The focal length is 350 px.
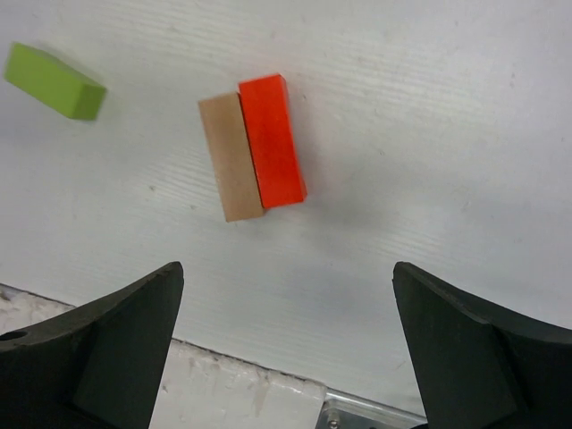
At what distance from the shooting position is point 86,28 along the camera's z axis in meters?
0.224

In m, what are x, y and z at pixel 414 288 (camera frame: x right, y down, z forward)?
(0.042, 0.024, 0.123)

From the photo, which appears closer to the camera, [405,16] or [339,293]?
[405,16]

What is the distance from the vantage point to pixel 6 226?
0.266 meters

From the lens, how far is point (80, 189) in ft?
0.826

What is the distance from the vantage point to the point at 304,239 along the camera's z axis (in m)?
0.239

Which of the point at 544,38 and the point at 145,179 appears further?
the point at 145,179

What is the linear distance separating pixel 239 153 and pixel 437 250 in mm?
140

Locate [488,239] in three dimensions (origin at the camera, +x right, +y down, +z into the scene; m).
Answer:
(0.124, 0.012, 0.222)

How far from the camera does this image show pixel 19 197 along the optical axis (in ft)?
0.851

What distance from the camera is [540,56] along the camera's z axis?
7.65 inches

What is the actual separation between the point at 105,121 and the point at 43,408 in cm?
21.6

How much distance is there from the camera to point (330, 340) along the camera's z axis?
254 millimetres

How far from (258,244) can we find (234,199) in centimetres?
4.3

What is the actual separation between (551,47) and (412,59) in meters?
0.075

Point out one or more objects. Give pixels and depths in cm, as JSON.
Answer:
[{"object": "red block", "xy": [273, 140], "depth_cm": 20.2}, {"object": "tan block", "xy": [231, 156], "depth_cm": 20.8}]

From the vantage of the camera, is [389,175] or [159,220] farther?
[159,220]

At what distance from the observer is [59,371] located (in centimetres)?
6.9
